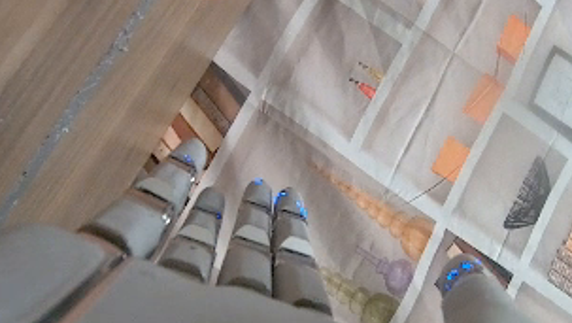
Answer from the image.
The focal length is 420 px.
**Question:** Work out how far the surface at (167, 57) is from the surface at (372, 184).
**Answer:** 31.2 cm

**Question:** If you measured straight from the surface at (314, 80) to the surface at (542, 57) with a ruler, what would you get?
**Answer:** 34.5 cm

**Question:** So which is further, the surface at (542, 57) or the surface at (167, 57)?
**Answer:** the surface at (542, 57)

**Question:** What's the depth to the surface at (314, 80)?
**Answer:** 58.0 cm

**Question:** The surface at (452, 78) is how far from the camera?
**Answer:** 59.7 cm

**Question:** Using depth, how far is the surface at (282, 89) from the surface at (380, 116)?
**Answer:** 14.0 cm

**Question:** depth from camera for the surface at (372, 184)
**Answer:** 57.1 cm

